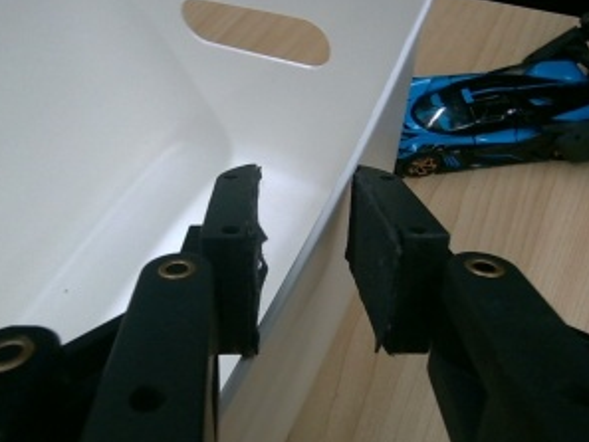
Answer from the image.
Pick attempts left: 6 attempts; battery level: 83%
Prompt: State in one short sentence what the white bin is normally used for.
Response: It is normally used for storing or carrying things.

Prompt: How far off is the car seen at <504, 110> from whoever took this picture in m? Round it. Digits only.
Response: 0.27

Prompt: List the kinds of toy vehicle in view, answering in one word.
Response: Car

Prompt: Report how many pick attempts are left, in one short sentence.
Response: There are 6 pick attempts left.

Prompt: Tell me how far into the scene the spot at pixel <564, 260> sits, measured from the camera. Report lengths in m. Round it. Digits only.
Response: 0.24

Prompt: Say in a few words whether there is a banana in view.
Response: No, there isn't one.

